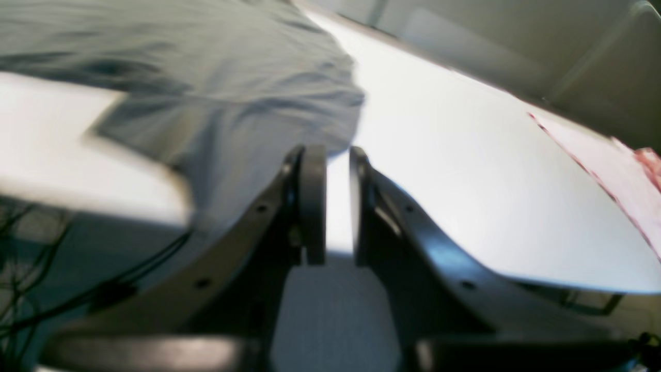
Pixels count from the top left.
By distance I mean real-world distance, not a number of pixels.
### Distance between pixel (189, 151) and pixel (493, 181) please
approx. 43.5 centimeters

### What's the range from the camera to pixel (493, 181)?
approx. 45.1 centimeters

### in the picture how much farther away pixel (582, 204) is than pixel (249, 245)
approx. 44.9 centimeters

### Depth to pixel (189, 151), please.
approx. 27.4 centimeters

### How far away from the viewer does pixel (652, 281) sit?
approx. 42.9 centimeters

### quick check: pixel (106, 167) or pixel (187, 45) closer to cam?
pixel (106, 167)

